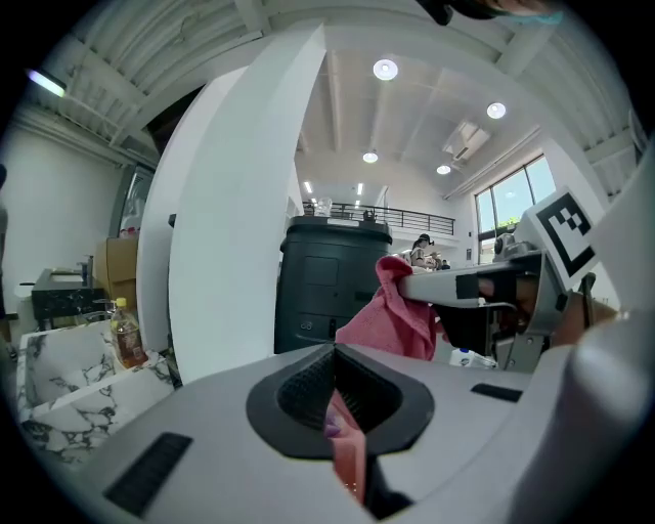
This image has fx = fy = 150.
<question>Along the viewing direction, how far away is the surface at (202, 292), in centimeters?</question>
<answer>About 29.9 centimeters.</answer>
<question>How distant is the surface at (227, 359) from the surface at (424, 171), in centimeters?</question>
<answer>It comes to 739.1 centimeters.</answer>
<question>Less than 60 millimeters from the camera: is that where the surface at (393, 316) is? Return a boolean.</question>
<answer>False</answer>
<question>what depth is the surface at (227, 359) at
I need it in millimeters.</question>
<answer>It's 323 millimeters away.</answer>
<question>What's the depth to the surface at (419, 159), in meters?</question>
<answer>Close to 4.526 meters.</answer>
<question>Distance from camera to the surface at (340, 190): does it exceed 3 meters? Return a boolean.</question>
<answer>True</answer>
